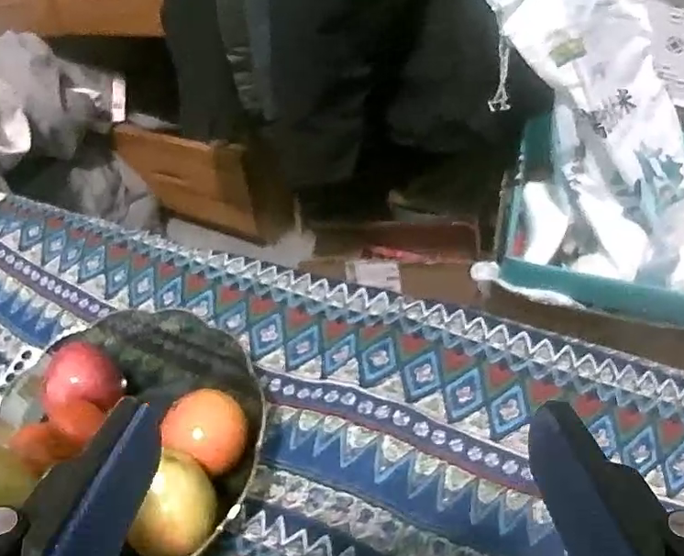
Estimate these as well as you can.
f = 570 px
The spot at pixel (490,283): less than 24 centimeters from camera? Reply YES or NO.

NO

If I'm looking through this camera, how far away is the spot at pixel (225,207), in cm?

102.1

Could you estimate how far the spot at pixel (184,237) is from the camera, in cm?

111.3

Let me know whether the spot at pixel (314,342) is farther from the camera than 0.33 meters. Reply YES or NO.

YES

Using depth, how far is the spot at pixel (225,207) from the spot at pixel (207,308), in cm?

54.9

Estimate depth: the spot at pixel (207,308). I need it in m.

0.504

